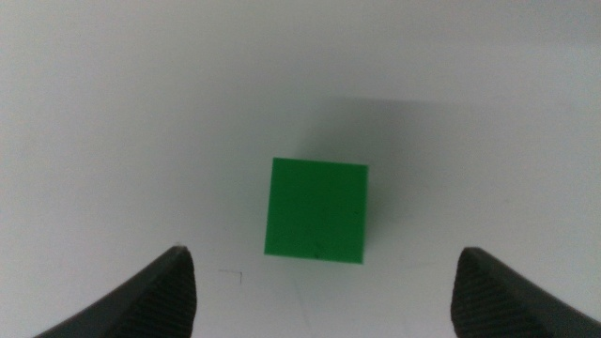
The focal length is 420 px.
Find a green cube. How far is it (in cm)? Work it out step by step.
Location: (315, 208)
Opposite edges: (313, 260), (322, 161)
Apparent size = sqrt((322 - 313)^2 + (260 - 161)^2) = 99 px
True size: about 4.9 cm
Distance = focal length * true size / apparent size = 420 * 4.9 / 99 = 20.8 cm
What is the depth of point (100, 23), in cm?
27.8
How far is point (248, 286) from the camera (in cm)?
25.3
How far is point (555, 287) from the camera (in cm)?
24.5
